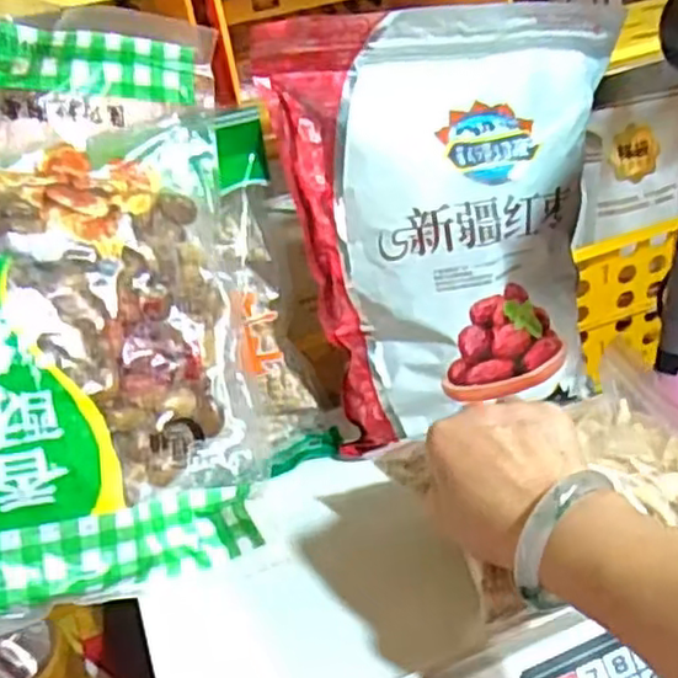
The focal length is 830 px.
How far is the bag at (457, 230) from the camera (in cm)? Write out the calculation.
Opposite edges: (423, 6), (420, 435)
True size ~ 27.2 cm
Apparent size = sqrt((423 - 420)**2 + (435 - 6)**2) = 429 px
Depth = focal length * true size / apparent size = 830 * 27.2 / 429 = 52.6 cm
